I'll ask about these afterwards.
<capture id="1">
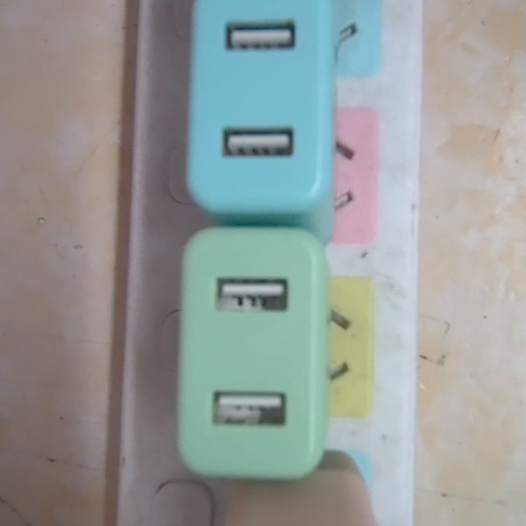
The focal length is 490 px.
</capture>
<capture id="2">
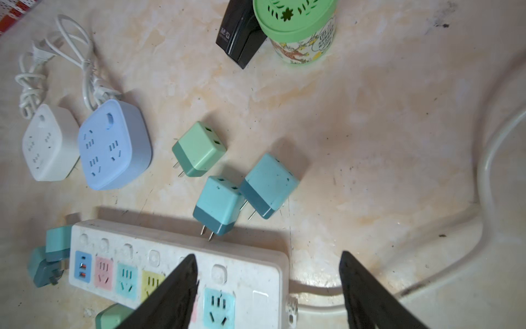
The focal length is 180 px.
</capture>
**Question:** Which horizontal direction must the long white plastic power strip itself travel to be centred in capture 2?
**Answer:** Right.

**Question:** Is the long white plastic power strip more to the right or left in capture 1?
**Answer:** Right.

